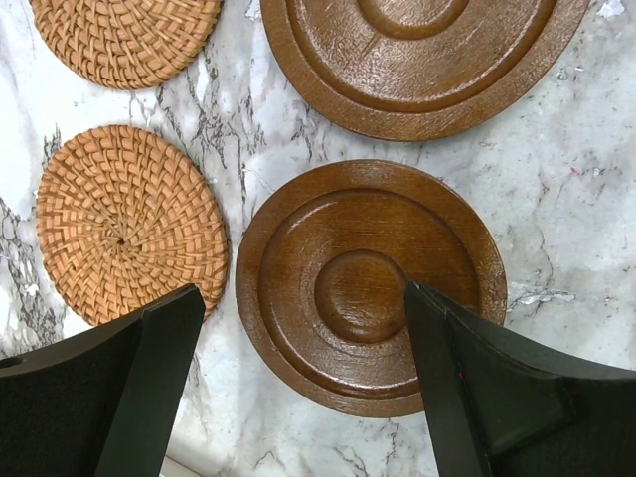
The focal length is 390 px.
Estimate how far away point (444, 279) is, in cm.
15.0
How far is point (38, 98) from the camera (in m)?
0.187
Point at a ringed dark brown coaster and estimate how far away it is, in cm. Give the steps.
Pixel: (334, 247)
Endpoints: (278, 376), (451, 190)
Size in the image = √((451 − 278)² + (376 − 190)²) = 254 px
Physical size ≈ 10.8 cm
Depth = focal length × physical size ÷ size in the image = 390 × 10.8 ÷ 254 = 16.6 cm
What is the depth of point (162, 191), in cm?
17.5
